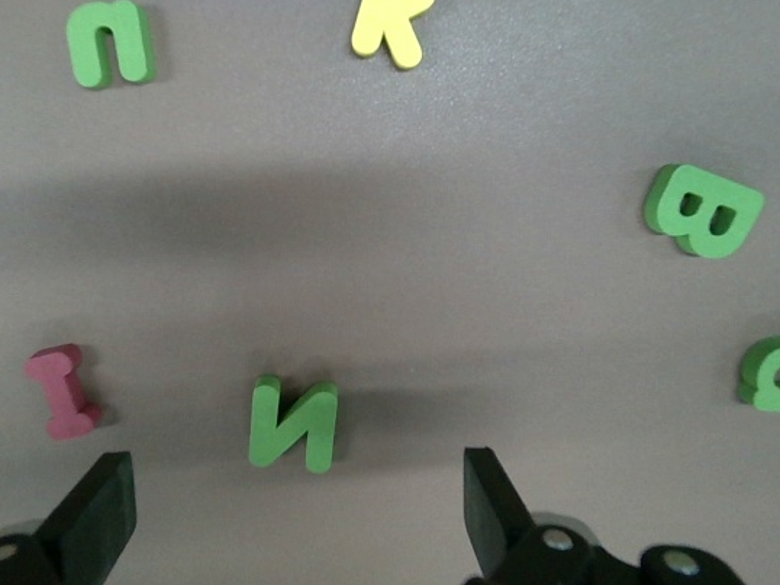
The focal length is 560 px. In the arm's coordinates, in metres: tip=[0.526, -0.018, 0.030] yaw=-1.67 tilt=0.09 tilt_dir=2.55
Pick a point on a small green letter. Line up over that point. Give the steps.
Small green letter: at (312, 415)
Going straight down, the gripper lands at: (307, 410)
Error right in the picture: about 0.002 m
Error up in the picture: about -0.002 m
Picture right, in the arm's axes = (cos(yaw), sin(yaw)) = (cos(-1.67), sin(-1.67)) = (-0.099, -0.995)
Picture up, in the arm's axes = (-sin(yaw), cos(yaw)) = (0.995, -0.099)
Move = error right * picture right + error up * picture up = 0.002 * (-0.099, -0.995) + (-0.002) * (0.995, -0.099) = (-0.002, -0.002) m
New position = tip + move = (0.526, -0.018) + (-0.002, -0.002) = (0.524, -0.020) m
Distance to move = sqrt((-0.002)^2 + (-0.002)^2) = 0.003 m
Lined up before the move (within 0.02 m)? 0.003 < 0.02, so yes
